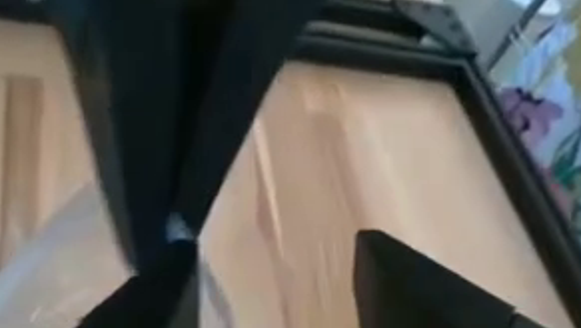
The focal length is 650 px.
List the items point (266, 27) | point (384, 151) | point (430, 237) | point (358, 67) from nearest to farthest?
point (266, 27), point (430, 237), point (384, 151), point (358, 67)

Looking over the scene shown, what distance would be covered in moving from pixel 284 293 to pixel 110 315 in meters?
0.278

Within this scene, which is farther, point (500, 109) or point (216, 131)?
point (500, 109)

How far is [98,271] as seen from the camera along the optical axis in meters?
0.311

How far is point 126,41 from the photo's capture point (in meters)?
0.099

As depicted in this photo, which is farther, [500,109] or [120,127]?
[500,109]

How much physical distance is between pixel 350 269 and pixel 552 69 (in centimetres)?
121.5

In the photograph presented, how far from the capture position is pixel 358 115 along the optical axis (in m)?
0.468

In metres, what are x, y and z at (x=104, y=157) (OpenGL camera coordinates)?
(-0.033, 0.001, -0.113)

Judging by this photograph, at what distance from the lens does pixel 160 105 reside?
0.107 meters

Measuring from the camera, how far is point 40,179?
1.084 ft

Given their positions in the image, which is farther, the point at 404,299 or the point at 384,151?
the point at 384,151

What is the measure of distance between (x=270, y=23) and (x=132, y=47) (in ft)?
0.079

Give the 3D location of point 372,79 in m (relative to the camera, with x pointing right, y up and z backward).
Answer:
(0.060, 0.065, -0.504)

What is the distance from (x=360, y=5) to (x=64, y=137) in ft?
0.911

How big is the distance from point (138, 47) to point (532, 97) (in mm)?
1498

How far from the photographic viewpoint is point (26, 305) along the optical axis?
0.285 m

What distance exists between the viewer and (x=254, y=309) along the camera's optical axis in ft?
1.089

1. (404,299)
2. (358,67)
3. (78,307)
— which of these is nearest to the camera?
(404,299)

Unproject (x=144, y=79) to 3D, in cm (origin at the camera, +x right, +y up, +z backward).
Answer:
(-2.4, 1.4, -10.3)

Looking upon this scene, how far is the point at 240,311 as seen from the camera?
1.075 ft

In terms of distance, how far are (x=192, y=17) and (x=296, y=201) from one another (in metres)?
0.281

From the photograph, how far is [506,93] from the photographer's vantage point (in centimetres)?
156.4
